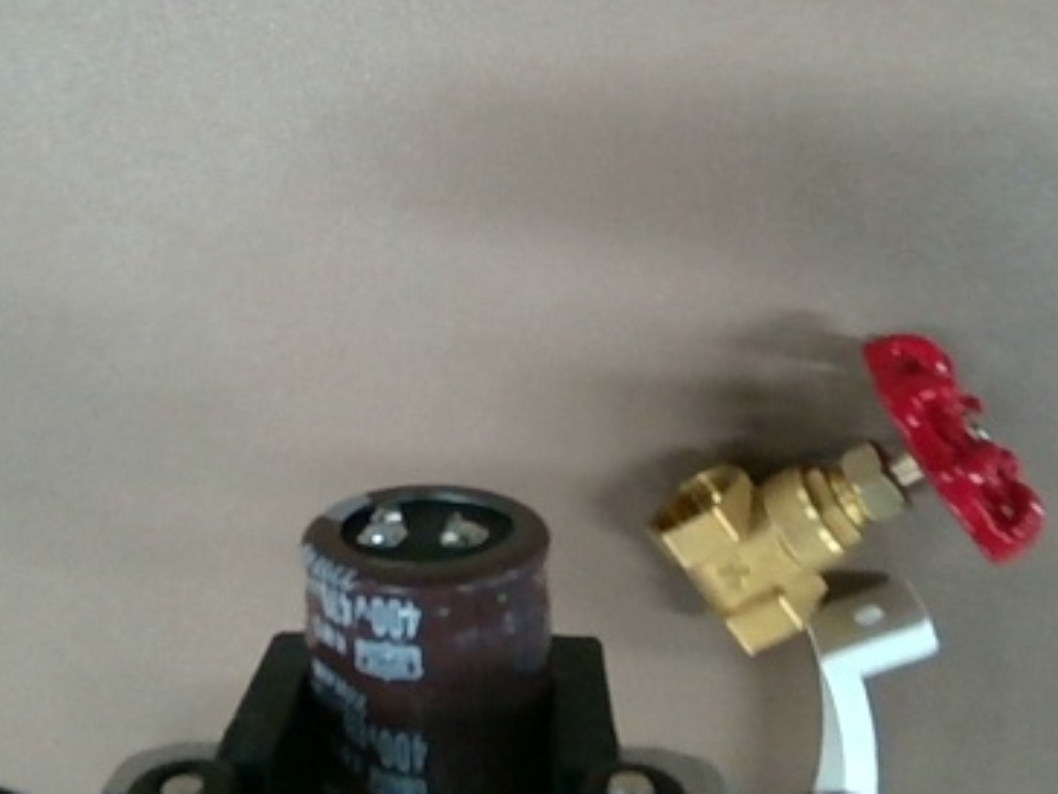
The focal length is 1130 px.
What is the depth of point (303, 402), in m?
0.262
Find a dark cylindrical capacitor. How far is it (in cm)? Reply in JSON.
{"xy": [425, 577], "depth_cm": 12.4}
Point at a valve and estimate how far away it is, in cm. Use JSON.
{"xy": [757, 545], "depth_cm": 23.9}
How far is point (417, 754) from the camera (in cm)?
12.6
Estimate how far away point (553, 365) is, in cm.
25.9
